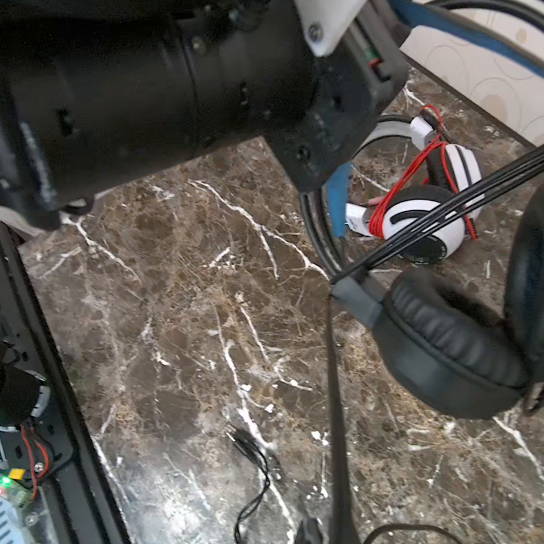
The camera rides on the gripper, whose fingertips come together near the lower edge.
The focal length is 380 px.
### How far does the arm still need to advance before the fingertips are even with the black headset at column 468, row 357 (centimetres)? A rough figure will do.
11 centimetres

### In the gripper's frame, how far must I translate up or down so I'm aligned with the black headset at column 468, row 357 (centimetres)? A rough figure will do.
down 2 centimetres

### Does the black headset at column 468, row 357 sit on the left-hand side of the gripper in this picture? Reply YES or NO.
NO

